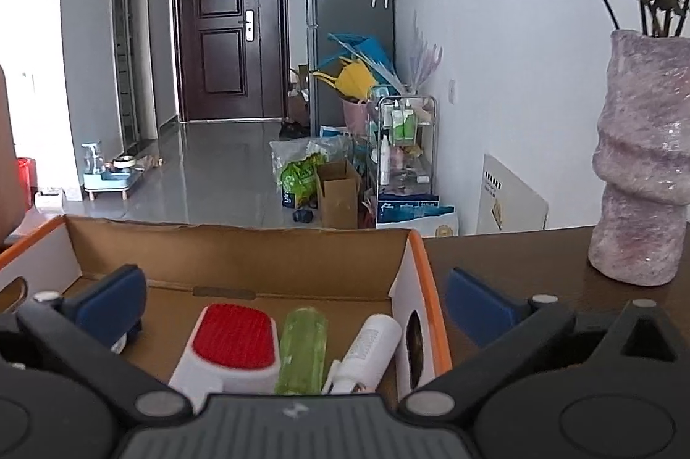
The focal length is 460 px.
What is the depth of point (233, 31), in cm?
445.7
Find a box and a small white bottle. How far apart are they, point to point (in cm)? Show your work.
Box: pixel (338, 182), depth ≈ 213.0 cm
Small white bottle: pixel (362, 368), depth ≈ 26.0 cm
Offset in the image plane ≈ 15.2 cm
Depth offset = 213.0 − 26.0 = 187.0 cm
Total distance = √(offset in the image plane² + depth offset²) = √(15.2² + 187.0²) = 187.6 cm
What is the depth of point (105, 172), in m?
2.729
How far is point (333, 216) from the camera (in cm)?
215.9
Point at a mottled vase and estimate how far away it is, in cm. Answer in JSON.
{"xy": [658, 126], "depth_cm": 30.6}
